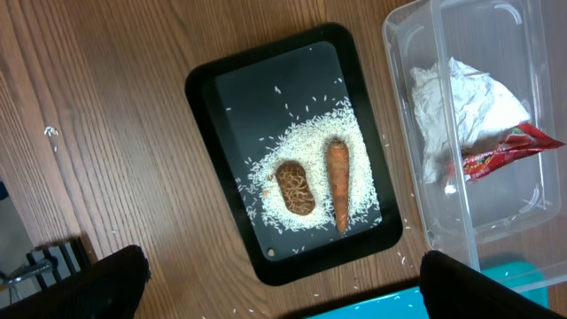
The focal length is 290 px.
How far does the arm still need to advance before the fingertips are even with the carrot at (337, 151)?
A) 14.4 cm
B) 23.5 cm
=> B
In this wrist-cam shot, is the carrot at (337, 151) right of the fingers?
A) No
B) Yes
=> B
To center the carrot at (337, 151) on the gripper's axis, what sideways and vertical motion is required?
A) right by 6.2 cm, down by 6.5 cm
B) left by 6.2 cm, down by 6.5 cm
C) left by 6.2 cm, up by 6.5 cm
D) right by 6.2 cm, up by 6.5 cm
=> A
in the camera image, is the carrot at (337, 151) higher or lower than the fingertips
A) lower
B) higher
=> B
